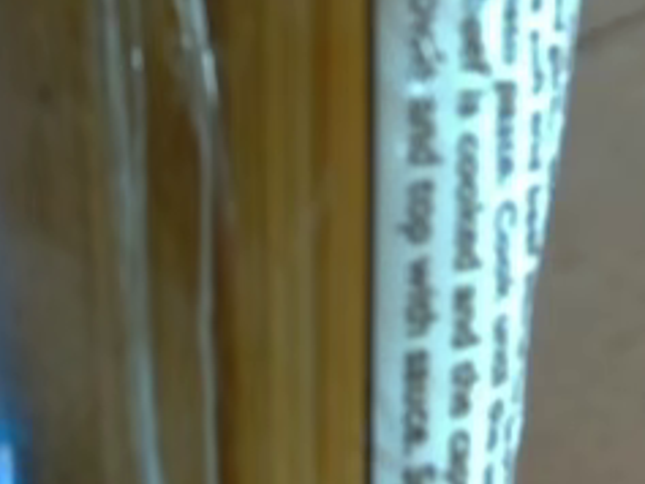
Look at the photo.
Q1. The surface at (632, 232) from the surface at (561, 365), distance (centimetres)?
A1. 4

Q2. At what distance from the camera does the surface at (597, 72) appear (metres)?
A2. 0.19

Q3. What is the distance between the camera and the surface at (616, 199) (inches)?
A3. 8

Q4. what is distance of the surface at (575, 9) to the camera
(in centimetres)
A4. 18

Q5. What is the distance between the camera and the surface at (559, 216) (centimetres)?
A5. 21

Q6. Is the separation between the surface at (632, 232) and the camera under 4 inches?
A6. no

